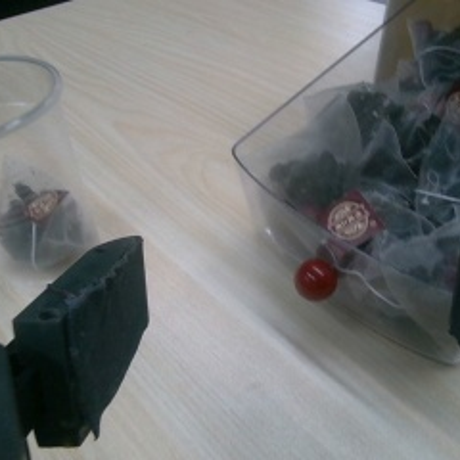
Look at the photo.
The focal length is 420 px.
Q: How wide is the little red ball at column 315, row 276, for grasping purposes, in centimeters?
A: About 1.7 cm across.
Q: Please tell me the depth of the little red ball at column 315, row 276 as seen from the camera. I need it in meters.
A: About 0.165 m from the camera.
